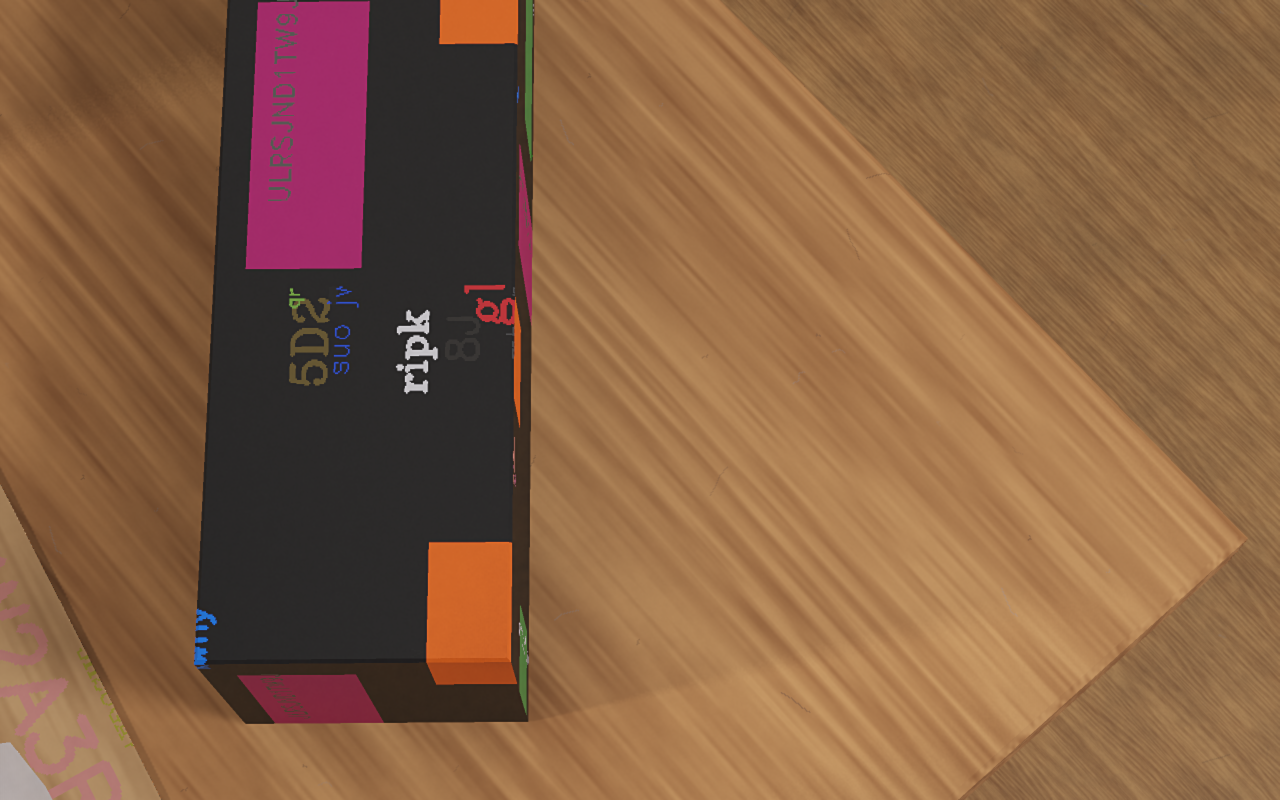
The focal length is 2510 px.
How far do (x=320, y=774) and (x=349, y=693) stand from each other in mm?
41

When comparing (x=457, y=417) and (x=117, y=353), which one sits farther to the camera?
(x=117, y=353)

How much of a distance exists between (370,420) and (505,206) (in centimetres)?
6.0

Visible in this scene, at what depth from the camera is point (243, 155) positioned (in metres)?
0.59

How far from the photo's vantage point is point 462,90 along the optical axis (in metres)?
0.59

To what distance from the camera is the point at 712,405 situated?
64.2cm

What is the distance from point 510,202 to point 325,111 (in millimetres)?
50

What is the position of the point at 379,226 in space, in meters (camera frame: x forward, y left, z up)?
(0.581, 0.060, 0.040)

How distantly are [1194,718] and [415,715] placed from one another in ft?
3.26

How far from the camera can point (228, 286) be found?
22.72 inches

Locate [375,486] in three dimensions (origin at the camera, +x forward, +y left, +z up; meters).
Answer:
(0.562, 0.059, -0.019)

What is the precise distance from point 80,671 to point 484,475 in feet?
0.43

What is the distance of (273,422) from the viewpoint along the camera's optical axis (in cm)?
56.7

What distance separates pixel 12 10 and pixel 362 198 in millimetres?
154

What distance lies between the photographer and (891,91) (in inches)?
64.81

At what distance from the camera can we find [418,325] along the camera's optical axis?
57.4cm

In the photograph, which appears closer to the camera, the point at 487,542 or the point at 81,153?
the point at 487,542

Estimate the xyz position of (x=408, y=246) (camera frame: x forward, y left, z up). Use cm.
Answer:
(58.0, 5.4, 3.6)

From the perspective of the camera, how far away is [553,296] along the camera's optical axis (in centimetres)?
65.2

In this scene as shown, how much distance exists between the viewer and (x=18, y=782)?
1.523 feet
